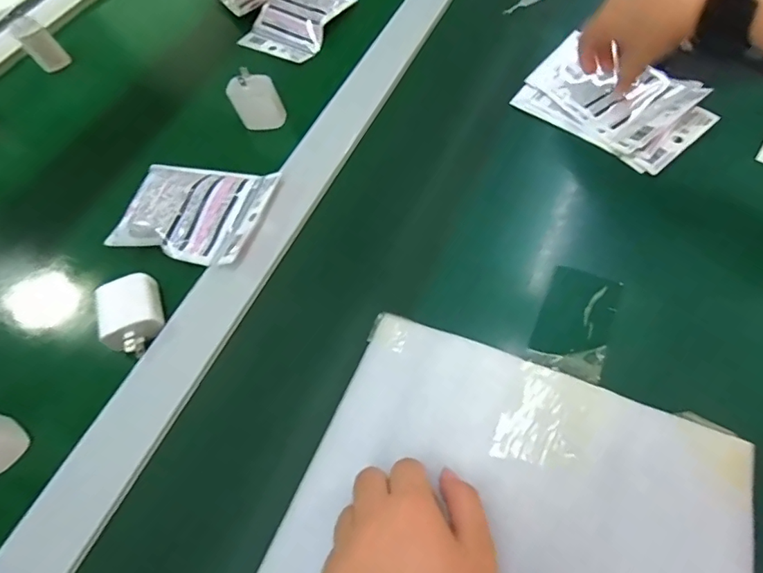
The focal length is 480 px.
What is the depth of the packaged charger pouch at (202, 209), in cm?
43.3
